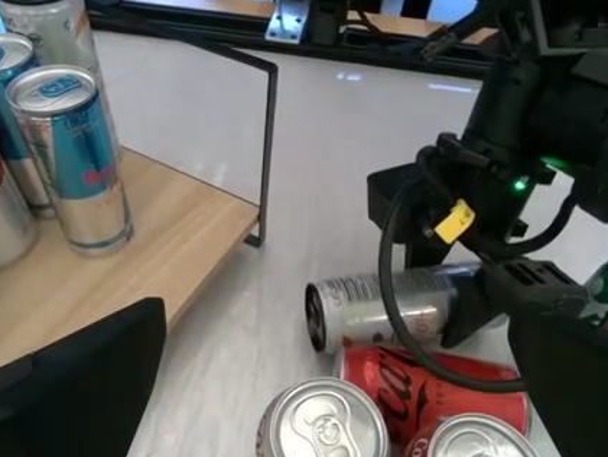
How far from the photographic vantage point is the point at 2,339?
30.2 centimetres

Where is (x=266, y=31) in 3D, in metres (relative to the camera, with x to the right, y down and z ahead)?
(-0.058, -0.299, 0.713)

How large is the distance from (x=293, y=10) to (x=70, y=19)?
0.476 metres

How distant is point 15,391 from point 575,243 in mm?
526

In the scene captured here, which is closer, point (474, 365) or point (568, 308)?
point (568, 308)

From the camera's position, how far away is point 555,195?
529mm

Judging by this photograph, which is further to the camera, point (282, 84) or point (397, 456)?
point (282, 84)

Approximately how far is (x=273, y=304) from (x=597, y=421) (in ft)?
1.082

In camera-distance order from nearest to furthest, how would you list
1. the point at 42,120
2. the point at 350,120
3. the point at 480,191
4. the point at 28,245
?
the point at 42,120 → the point at 480,191 → the point at 28,245 → the point at 350,120

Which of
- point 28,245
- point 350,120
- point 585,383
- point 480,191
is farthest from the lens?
point 350,120

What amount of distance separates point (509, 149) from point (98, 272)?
0.968 feet

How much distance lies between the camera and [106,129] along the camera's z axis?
0.978 feet

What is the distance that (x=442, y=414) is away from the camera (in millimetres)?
288

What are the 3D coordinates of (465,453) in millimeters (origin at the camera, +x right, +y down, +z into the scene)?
(73, 102, 212)

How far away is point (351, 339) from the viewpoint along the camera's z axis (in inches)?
13.26

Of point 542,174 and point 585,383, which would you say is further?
point 542,174

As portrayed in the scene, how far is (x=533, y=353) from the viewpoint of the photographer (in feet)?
0.320

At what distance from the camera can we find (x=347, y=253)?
0.447 m

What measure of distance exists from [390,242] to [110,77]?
48.5cm

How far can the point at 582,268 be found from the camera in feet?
1.518

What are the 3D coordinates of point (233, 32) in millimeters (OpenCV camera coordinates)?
(-107, -291, 696)

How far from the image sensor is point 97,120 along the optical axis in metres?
0.284

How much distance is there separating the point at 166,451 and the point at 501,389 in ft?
0.721
